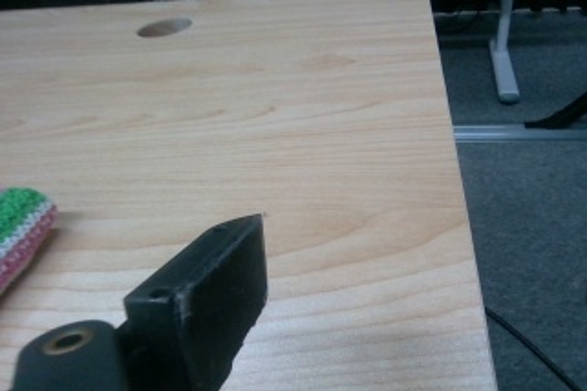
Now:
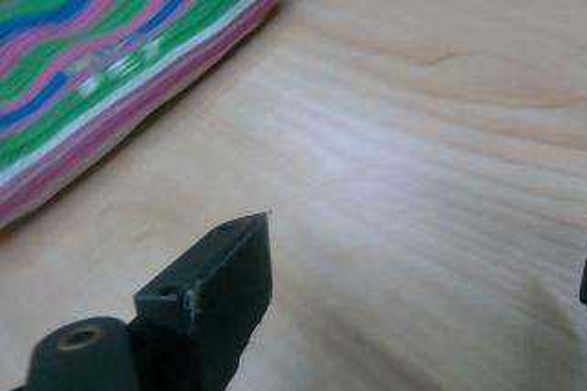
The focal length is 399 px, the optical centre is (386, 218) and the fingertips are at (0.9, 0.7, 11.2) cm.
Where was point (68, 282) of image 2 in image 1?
out of view
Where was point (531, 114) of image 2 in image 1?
[338, 243]
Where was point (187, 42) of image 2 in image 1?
out of view
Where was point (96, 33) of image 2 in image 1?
out of view
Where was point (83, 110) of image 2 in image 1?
out of view
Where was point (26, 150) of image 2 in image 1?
out of view
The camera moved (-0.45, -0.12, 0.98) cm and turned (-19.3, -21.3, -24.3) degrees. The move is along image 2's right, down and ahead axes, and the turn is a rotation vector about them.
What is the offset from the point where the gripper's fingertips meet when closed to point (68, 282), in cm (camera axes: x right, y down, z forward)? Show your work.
Same point in image 1: out of view, so can't triangulate
Depth ~ 13.2 cm
Right of the camera ~ -10.7 cm
Down from the camera ~ 2.1 cm
From the fingertips = (right, down, depth) - fingertips = (-10.7, 2.1, 13.2) - (0.9, 0.7, 11.2) = (-11.6, 1.4, 2.0) cm
Would the fingertips close on that exact spot? no
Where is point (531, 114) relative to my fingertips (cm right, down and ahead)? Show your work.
Same point in image 1: (338, 243)
Lens distortion: small
Without the rotation = (338, 243) rotated by (19.3, 21.3, 24.3) degrees = (510, 117)
Disparity in x = 510 - 531 = -21 px
Pixels from centre = 510 - 386 = 124 px
Depth = (focal length * move right - pixels from centre * move ahead) / disparity = (399 * (-0.45) - 124 * 0.98) / (-21) = (-179.55 - 121.52) / (-21) = -301.07 / (-21) = 14.3 cm
Right of the camera = (x - centre x) * depth / focal length = (531 - 386) * 14.3 / 399 = 5.2 cm
Down from the camera = (y - centre y) * depth / focal length = (114 - 218) * 14.3 / 399 = -3.7 cm
From the fingertips = (right, down, depth) - fingertips = (5.2, -3.7, 14.3) - (0.9, 0.7, 11.2) = (4.3, -4.4, 3.1) cm
Would the fingertips close on that exact spot? no
